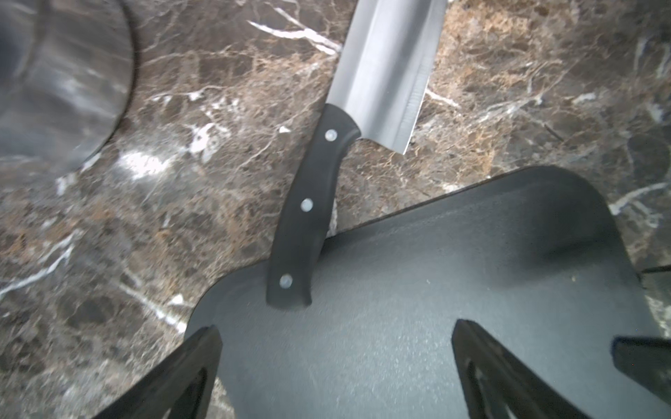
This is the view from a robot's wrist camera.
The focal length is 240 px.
Operator: Check the distance from my fingertips to the thin matte black cutting board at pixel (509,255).
A) 7.3cm
B) 3.8cm
C) 1.9cm
D) 14.2cm
Robot: D)
Operator: How far apart sideways are the gripper tips and the knife, and in what direction?
A) right by 3.5cm
B) left by 3.5cm
Robot: A)
Operator: Am I to the right of the long black handle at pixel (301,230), meaning I should slide left?
A) No
B) Yes
Robot: B)
Operator: How far in front of the tool tip does the long black handle sit along the gripper's pointing direction, ignoring sideways offset?
A) 3.2cm
B) 1.4cm
C) 7.0cm
Robot: C)
